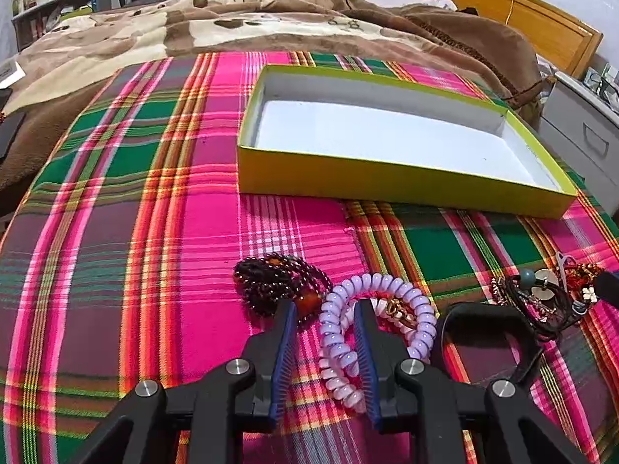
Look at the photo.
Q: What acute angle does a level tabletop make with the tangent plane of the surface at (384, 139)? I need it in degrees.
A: 1°
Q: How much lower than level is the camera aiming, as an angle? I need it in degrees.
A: 49°
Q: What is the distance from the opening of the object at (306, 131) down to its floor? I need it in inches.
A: 1.2 inches
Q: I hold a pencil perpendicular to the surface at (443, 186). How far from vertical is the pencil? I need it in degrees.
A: 86°
